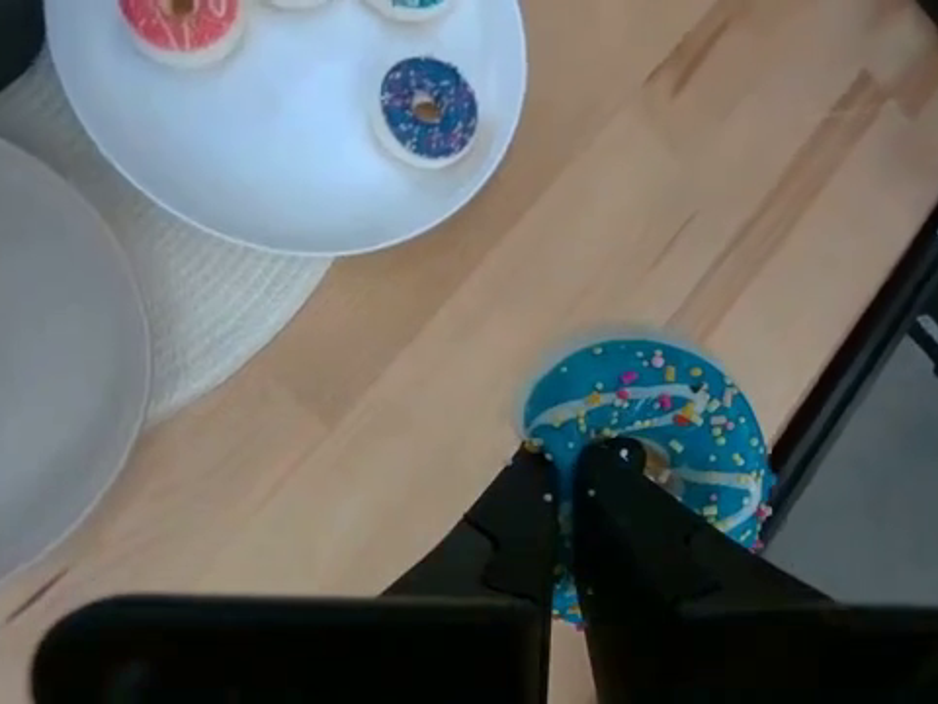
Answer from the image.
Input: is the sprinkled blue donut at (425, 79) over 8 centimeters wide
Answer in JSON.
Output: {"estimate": false}
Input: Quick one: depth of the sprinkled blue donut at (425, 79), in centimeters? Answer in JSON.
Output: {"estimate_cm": 28.2}
